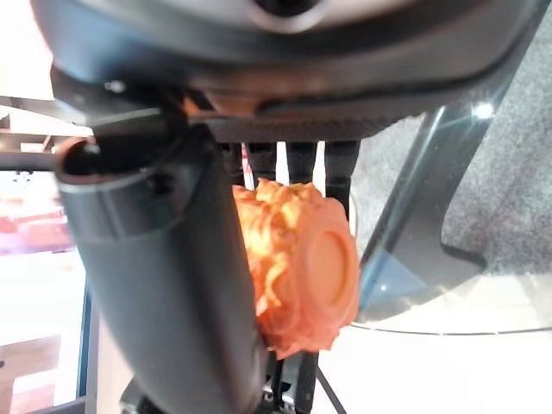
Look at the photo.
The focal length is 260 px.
Q1. i need the depth for the point at 198,228
Report lengths in cm. Tell me briefly.
A1. 4.9 centimetres.

Q2. Find the distance between the point at 235,316 and the camera. Report lengths in cm. Tell me briefly.
A2. Estimated at 6.2 centimetres.

Q3. So how far away from us is the point at 119,143 in this picture, in cm? Tell me briefly.
A3. Approximately 4.7 centimetres.

